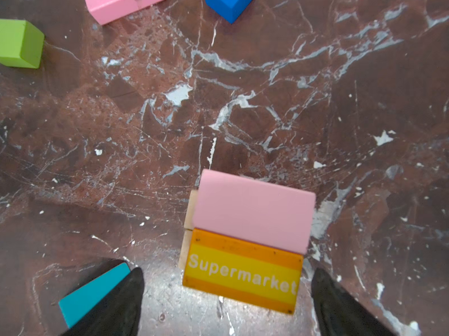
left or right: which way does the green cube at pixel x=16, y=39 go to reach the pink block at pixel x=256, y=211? right
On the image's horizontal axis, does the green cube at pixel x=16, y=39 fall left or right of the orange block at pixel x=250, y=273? left
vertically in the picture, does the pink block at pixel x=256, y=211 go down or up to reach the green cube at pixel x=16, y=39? up
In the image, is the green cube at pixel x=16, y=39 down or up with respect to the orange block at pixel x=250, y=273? up
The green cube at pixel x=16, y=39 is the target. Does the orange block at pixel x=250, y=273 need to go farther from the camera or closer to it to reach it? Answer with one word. farther
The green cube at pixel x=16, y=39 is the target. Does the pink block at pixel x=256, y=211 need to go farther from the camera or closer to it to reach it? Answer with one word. farther
